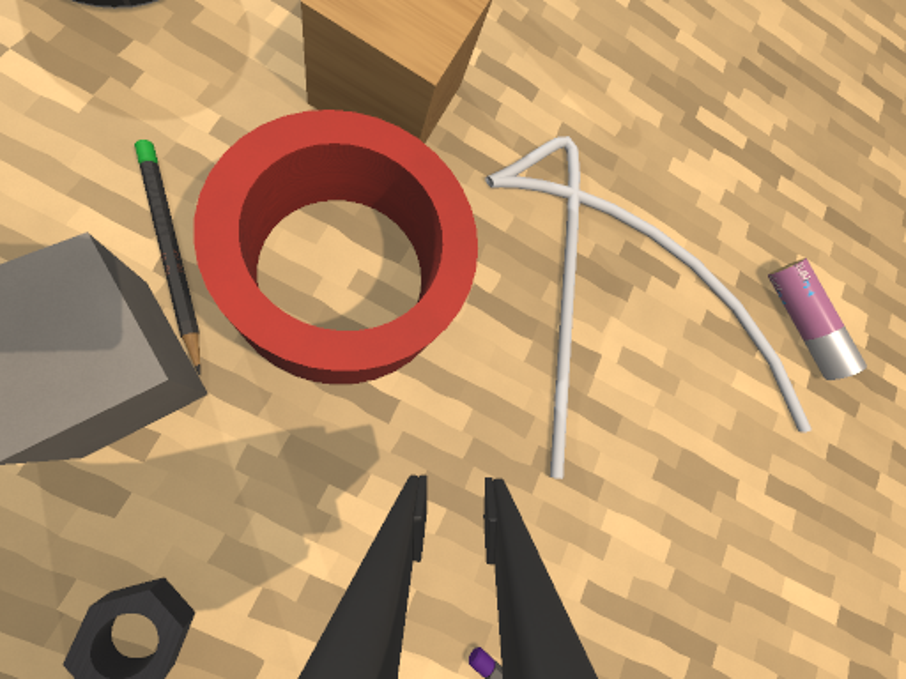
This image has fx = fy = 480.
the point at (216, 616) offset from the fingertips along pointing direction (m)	0.022
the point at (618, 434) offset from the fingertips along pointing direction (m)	0.098
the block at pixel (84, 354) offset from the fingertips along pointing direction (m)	0.010
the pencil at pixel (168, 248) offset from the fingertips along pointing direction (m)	0.076
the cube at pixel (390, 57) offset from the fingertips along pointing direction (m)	0.083
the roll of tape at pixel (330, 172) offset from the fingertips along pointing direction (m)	0.091
